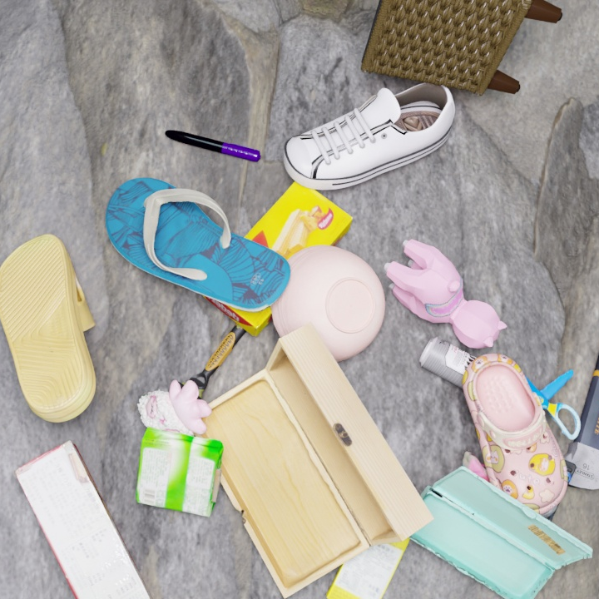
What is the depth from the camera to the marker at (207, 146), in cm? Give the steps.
Edge pixels: (165, 133), (260, 157)
Actual span across the view: about 13.5 cm
Span in the image = sqrt((260 - 165)^2 + (157 - 133)^2) = 98 px
Focal length: about 760 px
Distance = focal length * actual span / span in the image = 760 * 13.5 / 98 = 104.7 cm
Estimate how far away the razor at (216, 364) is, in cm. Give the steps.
Edge pixels: (244, 329), (198, 398)
Actual span across the view: about 10.6 cm
Span in the image = sqrt((244 - 198)^2 + (398 - 329)^2) = 83 px
Distance = focal length * actual span / span in the image = 760 * 10.6 / 83 = 97.1 cm
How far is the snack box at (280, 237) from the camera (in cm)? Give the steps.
Edge pixels: (326, 197), (225, 314)
Actual span across the view: about 20.0 cm
Span in the image = sqrt((326 - 225)^2 + (314 - 197)^2) = 155 px
Distance = focal length * actual span / span in the image = 760 * 20.0 / 155 = 98.1 cm
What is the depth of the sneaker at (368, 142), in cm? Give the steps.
Edge pixels: (286, 173), (453, 100)
Actual span across the view: about 23.8 cm
Span in the image = sqrt((453 - 286)^2 + (173 - 100)^2) = 182 px
Distance = focal length * actual span / span in the image = 760 * 23.8 / 182 = 99.4 cm
